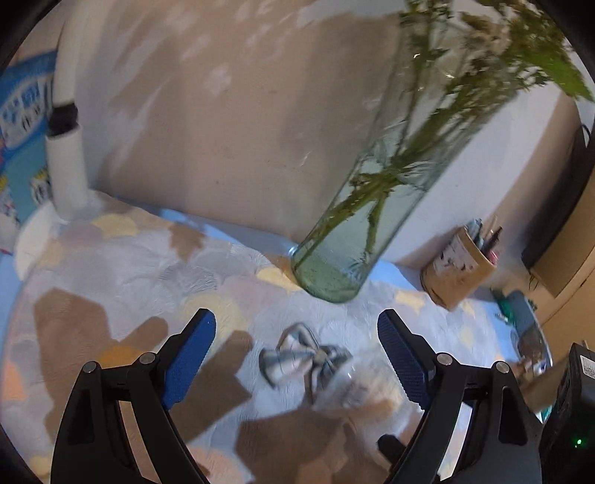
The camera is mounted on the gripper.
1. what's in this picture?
A gripper's two blue-padded fingers reach over a cloth-covered table with a grey bow, a crinkled clear plastic item, a tall glass vase of green stems and a cup of pens.
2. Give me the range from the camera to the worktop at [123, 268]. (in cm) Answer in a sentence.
The camera is 16.4 centimetres from the worktop at [123, 268].
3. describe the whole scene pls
A wrist camera looks across a table with a pale patterned cover, with a black gripper's fingers at the bottom of the view. A fabric bow and a crumpled clear plastic item lie between the fingers, and a tall glass vase with green stems stands behind them. There's a pen holder to the right, a white post on a round base to the left, and a pale wall with shadows at the back.
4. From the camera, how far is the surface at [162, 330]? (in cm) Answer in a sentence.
It's 15.3 centimetres away.
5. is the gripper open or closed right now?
open
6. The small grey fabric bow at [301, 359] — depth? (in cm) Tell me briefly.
Looks like 18.4 centimetres.
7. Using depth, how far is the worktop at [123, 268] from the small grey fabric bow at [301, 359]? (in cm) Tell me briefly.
Looks like 18.1 centimetres.
